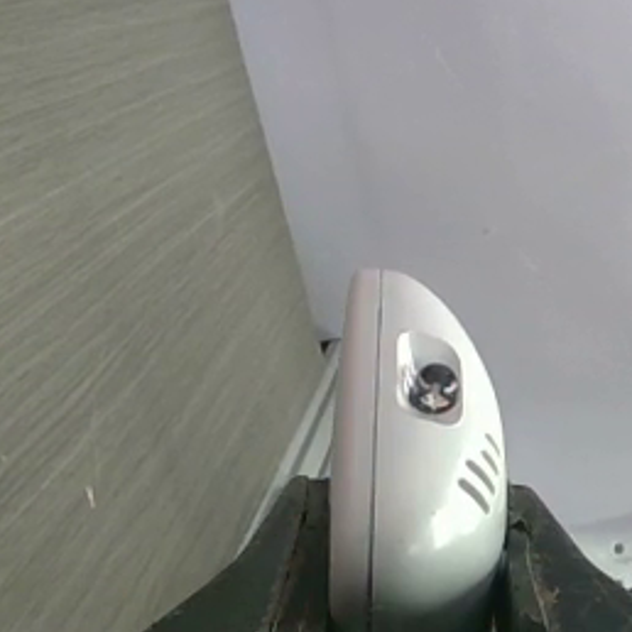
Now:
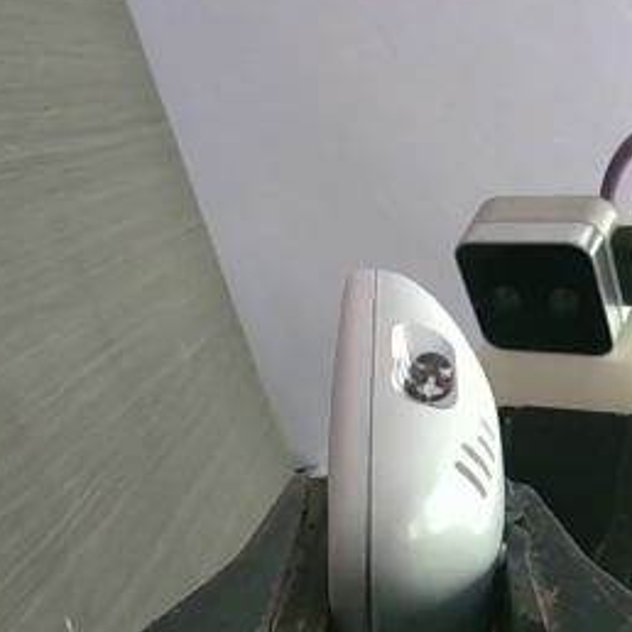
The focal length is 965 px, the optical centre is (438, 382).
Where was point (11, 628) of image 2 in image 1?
[29, 496]
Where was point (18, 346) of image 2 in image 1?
[47, 182]
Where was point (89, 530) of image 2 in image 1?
[114, 393]
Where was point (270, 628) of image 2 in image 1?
on the gripper
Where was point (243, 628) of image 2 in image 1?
on the gripper
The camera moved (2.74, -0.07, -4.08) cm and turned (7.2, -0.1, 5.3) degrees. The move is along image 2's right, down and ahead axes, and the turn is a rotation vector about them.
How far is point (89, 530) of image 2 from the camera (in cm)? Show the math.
Match in image 1: (114, 393)
Lens distortion: small
Corrected for the turn = (114, 393) rotated by (-7.2, 0.1, -5.3) degrees = (120, 545)
Shift in x = 120 - 89 = 31 px
Pixels from centre = 120 - 438 = -318 px
Depth = (focal length × move right - pixels from centre × move ahead) / shift = (965 × 2.74 - (-318) × (-4.08)) / 31 = (2644.1 - 1297.44) / 31 = 1346.66 / 31 = 43.4 cm
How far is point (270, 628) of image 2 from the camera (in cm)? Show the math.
Match in image 1: it moves with the camera, so can't triangulate
Estimated depth ≈ 8.9 cm
